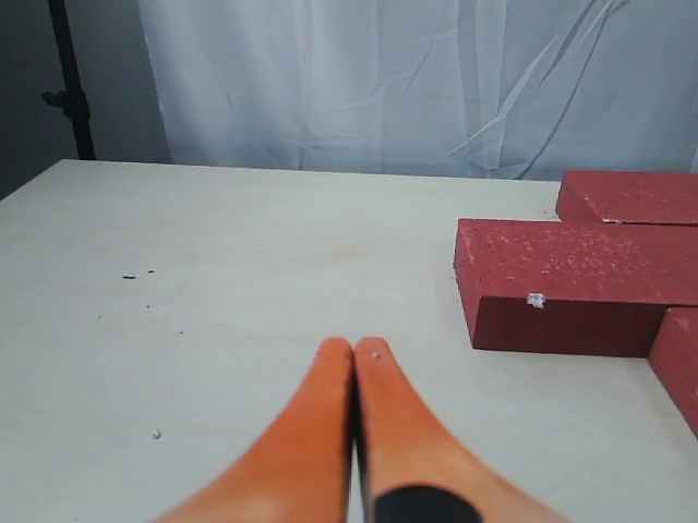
Ranking pixel [471, 494] and the black stand pole located at [68, 88] by distance from the camera, which comes out farther?
black stand pole located at [68, 88]
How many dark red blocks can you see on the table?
I can see three dark red blocks on the table.
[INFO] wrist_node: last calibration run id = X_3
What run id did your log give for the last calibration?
X_3
How far is pixel [40, 161] from where the picture was taken, in mm? Number only.
767
Work out how far pixel [117, 450] is from the camera's viewpoint. (in mm) Number only.
320
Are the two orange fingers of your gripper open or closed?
Closed
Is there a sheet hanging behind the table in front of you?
Yes, a pale sheet hangs behind the table.
